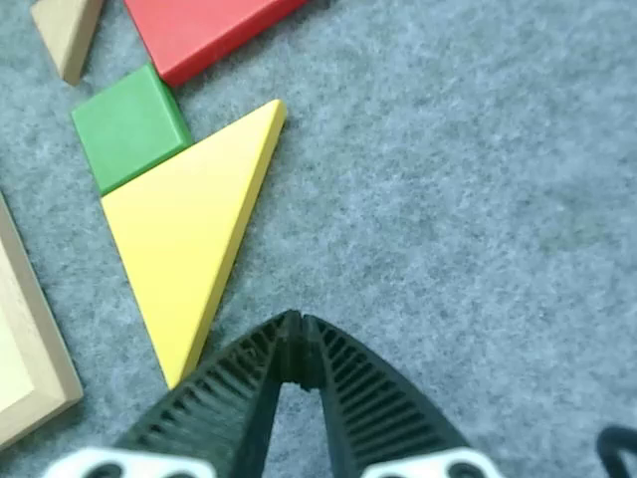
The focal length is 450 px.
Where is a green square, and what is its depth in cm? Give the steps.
Position in the image: (131, 128)
Edge pixels: (85, 152), (174, 101)
Apparent size = sqrt((174 - 85)**2 + (152 - 101)**2) = 103 px
Real size ~ 3.5 cm
Depth = focal length * real size / apparent size = 450 * 3.5 / 103 = 15.3 cm
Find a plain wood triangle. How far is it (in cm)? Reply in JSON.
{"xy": [65, 22], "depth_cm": 16.0}
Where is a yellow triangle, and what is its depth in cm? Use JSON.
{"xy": [177, 219], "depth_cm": 14.0}
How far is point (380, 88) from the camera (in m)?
0.141
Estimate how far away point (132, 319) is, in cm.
15.0
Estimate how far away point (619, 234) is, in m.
0.121
